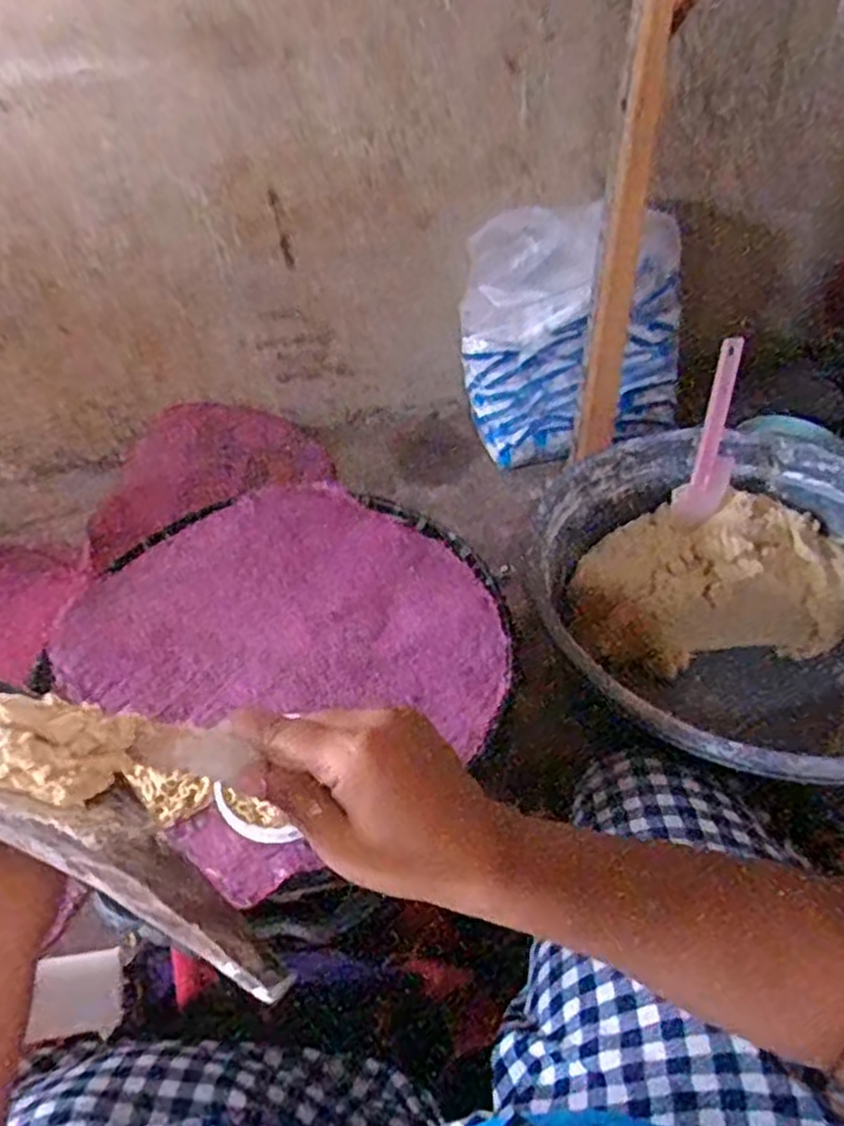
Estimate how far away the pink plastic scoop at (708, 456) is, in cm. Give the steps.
Edges: (742, 337), (683, 521)
Physical size ≈ 19.7 cm
Size in the image = √((742 - 683)² + (521 - 337)²) = 193 px
Focal length ≈ 740 px
Depth = focal length × physical size / size in the image = 740 × 19.7 / 193 = 75.5 cm
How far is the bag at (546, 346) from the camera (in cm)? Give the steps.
Edges: (566, 207), (566, 457)
Physical size ≈ 32.5 cm
Size in the image = 457 - 207 = 250 px
Depth = focal length × physical size / size in the image = 740 × 32.5 / 250 = 96.2 cm
